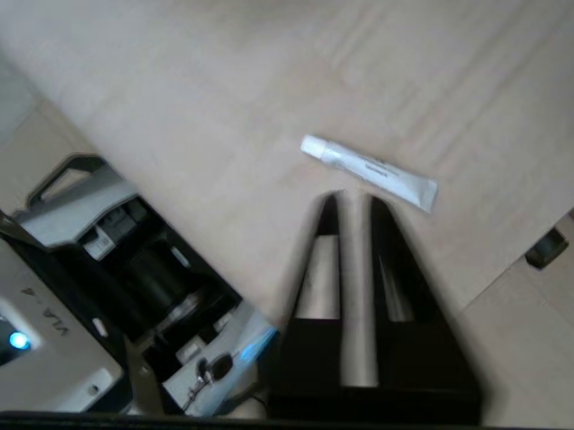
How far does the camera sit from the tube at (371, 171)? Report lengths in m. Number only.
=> 0.201
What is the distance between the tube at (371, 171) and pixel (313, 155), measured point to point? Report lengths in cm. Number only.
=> 3.2
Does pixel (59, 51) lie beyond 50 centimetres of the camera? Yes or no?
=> No.
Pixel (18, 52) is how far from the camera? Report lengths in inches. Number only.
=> 9.1
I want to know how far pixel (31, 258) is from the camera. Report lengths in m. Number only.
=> 0.440
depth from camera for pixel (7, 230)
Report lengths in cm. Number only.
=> 44.3
